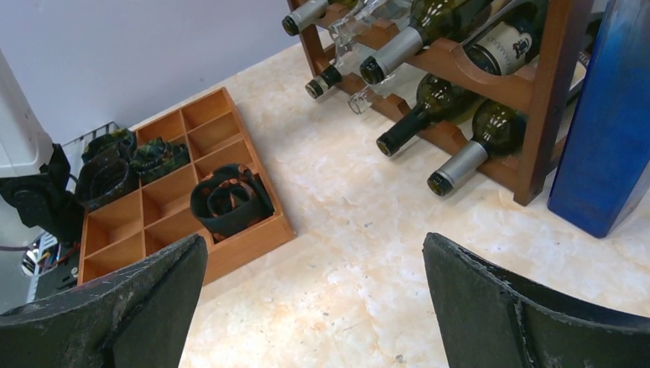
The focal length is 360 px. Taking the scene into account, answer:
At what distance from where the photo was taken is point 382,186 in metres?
0.47

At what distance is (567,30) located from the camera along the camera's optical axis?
0.826 feet

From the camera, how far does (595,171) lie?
0.31 metres

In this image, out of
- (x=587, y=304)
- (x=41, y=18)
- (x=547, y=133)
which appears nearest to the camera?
(x=587, y=304)

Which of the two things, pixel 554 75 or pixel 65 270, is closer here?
pixel 554 75

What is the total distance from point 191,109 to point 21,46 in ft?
1.05

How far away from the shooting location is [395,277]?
1.251 feet

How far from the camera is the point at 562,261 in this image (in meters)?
0.34

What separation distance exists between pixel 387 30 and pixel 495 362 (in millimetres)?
404

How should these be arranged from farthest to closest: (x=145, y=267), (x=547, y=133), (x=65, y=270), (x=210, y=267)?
(x=65, y=270) > (x=210, y=267) > (x=547, y=133) > (x=145, y=267)

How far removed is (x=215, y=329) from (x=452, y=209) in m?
0.30

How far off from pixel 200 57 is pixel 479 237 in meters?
0.66

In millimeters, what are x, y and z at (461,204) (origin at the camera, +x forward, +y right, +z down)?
(417, 157, 23)

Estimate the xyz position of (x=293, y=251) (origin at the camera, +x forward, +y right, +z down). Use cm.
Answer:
(44.0, -3.8, 8.2)

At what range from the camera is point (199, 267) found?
138 mm

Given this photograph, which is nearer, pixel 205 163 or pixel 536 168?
pixel 536 168

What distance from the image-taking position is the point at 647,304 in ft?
0.99

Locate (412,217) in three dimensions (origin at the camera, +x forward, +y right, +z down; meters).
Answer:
(0.424, 0.102, 0.039)

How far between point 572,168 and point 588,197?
0.03 m

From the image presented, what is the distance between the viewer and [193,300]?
0.13 m

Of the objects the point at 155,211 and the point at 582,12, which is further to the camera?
the point at 155,211

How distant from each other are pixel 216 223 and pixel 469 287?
341mm

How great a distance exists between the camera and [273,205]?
0.43 m
